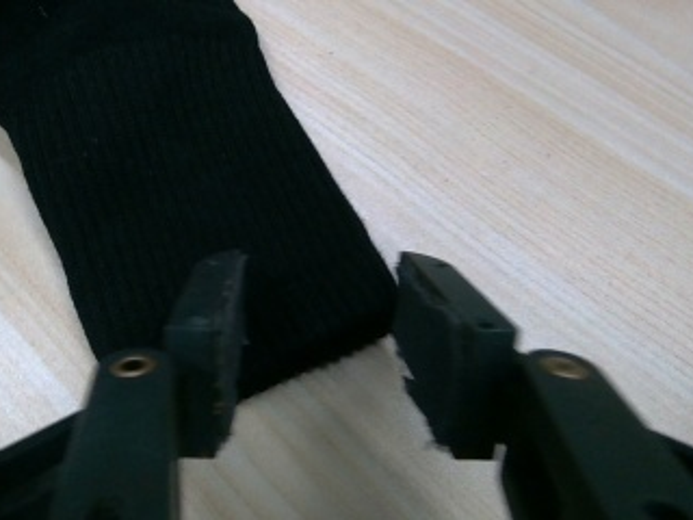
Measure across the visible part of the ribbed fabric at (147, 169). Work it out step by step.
True size ~ 6.6 cm
Edges: (45, 223), (282, 100)
Size in the image = sqrt((282 - 45)**2 + (223 - 100)**2) = 267 px
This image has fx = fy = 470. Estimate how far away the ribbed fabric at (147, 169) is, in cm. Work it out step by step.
Depth = focal length * true size / size in the image = 470 * 6.6 / 267 = 11.6 cm
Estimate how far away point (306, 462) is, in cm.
10.7
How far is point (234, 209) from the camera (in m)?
0.106
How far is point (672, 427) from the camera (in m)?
0.111
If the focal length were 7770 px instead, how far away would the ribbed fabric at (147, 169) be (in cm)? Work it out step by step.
Depth = focal length * true size / size in the image = 7770 * 6.6 / 267 = 192.1 cm
